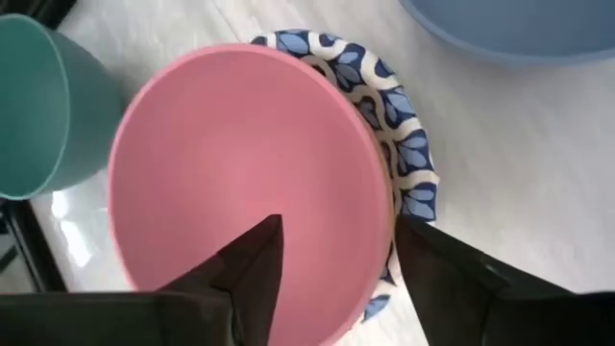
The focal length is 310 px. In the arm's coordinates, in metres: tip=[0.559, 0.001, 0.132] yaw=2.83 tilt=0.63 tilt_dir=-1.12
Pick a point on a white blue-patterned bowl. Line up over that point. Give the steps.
White blue-patterned bowl: pixel (351, 66)
Where the gripper would land: (369, 224)
Gap right in the picture: about -0.013 m
Gap up in the picture: about 0.084 m
Picture right, in the arm's axes = (cos(yaw), sin(yaw)) = (cos(2.83), sin(2.83)) = (-0.952, 0.307)
Picture up, in the arm's axes = (-sin(yaw), cos(yaw)) = (-0.307, -0.952)
Move = gap right * picture right + gap up * picture up = -0.013 * (-0.952, 0.307) + 0.084 * (-0.307, -0.952) = (-0.013, -0.084) m
Goal = tip + move = (0.559, 0.001) + (-0.013, -0.084) = (0.546, -0.083) m
Length of the move = sqrt((-0.013)^2 + (-0.084)^2) = 0.085 m
Lined up before the move (within 0.02 m)? 0.085 >= 0.02, so no
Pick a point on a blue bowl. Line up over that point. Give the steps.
Blue bowl: pixel (517, 32)
Where the gripper would land: (369, 224)
Gap right in the picture: about 0.070 m
Gap up in the picture: about 0.106 m
Picture right, in the arm's axes = (cos(yaw), sin(yaw)) = (cos(2.83), sin(2.83)) = (-0.952, 0.307)
Picture up, in the arm's axes = (-sin(yaw), cos(yaw)) = (-0.307, -0.952)
Move = gap right * picture right + gap up * picture up = 0.070 * (-0.952, 0.307) + 0.106 * (-0.307, -0.952) = (-0.099, -0.079) m
Goal = tip + move = (0.559, 0.001) + (-0.099, -0.079) = (0.460, -0.078) m
Length of the move = sqrt((-0.099)^2 + (-0.079)^2) = 0.127 m
Lined up before the move (within 0.02 m)? 0.127 >= 0.02, so no
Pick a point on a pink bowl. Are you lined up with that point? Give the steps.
Pink bowl: pixel (233, 104)
Where the gripper would land: (369, 224)
Gap right in the picture: about -0.079 m
Gap up in the picture: about 0.067 m
Picture right, in the arm's axes = (cos(yaw), sin(yaw)) = (cos(2.83), sin(2.83)) = (-0.952, 0.307)
Picture up, in the arm's axes = (-sin(yaw), cos(yaw)) = (-0.307, -0.952)
Move = gap right * picture right + gap up * picture up = -0.079 * (-0.952, 0.307) + 0.067 * (-0.307, -0.952) = (0.055, -0.088) m
Goal = tip + move = (0.559, 0.001) + (0.055, -0.088) = (0.614, -0.087) m
Length of the move = sqrt(0.055^2 + (-0.088)^2) = 0.104 m
Lined up (within 0.02 m)? 0.104 >= 0.02, so no
